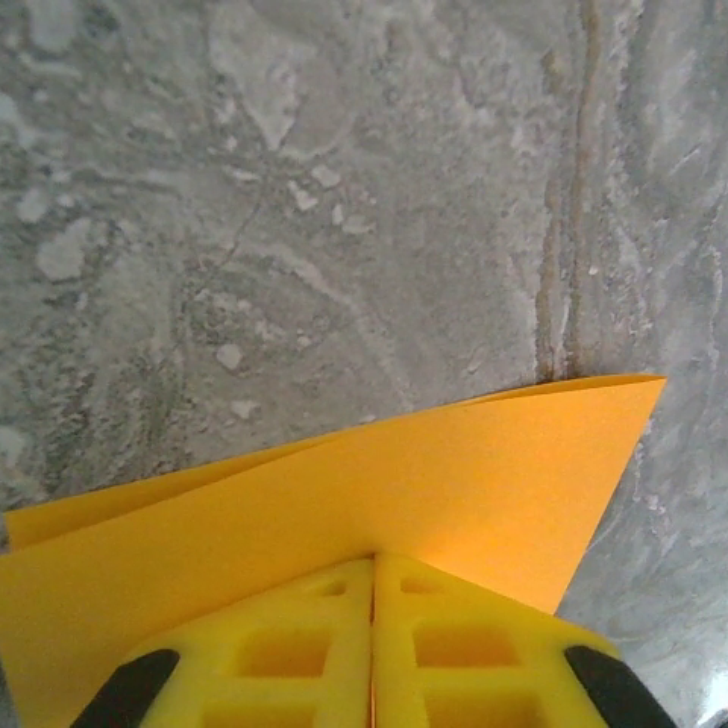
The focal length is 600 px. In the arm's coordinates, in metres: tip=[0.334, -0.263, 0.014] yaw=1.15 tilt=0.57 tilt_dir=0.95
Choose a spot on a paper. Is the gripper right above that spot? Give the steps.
Paper: at (322, 501)
Where the gripper would land: (365, 586)
Error right in the image ≈ -0.007 m
Error up in the image ≈ 0.023 m
Image right, in the arm's axes = (cos(yaw), sin(yaw)) = (cos(1.15), sin(1.15)) = (0.408, 0.913)
Image up, in the arm's axes = (-sin(yaw), cos(yaw)) = (-0.913, 0.408)
Move = error right · image right + error up · image up = -0.007 · (0.408, 0.913) + 0.023 · (-0.913, 0.408) = (-0.024, 0.003) m
New position = tip + move = (0.334, -0.263) + (-0.024, 0.003) = (0.310, -0.260) m
Length of the move = √((-0.024)² + 0.003²) = 0.024 m
Lined up (within 0.02 m)? 0.024 ≥ 0.02, so no
